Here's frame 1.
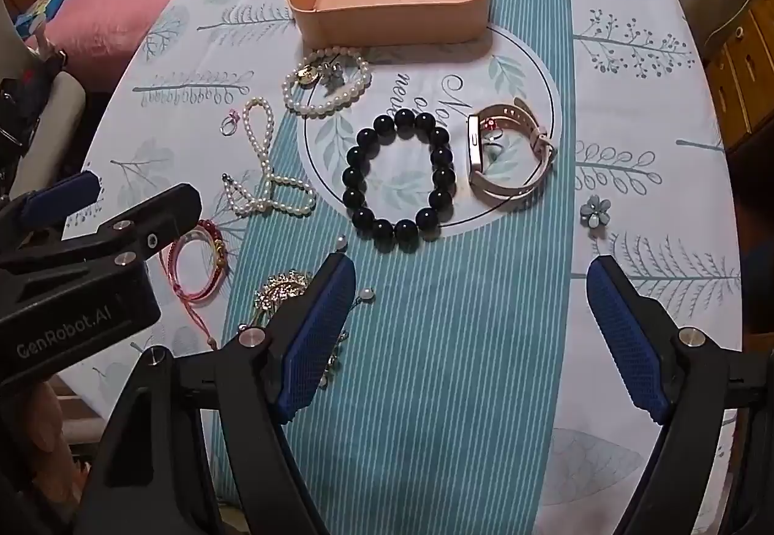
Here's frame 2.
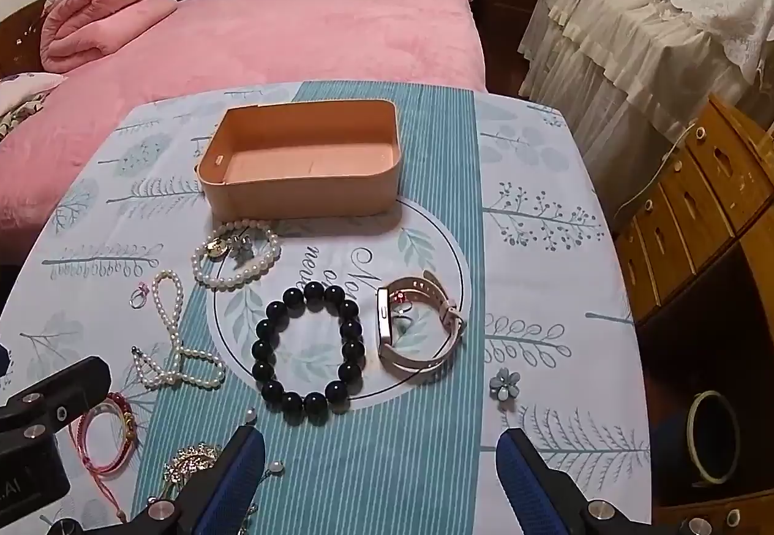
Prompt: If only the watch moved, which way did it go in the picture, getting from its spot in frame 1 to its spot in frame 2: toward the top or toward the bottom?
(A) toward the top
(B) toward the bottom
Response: B

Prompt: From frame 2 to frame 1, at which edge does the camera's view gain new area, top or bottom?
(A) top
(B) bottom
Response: B

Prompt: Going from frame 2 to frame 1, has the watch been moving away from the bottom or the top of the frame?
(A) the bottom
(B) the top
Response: A

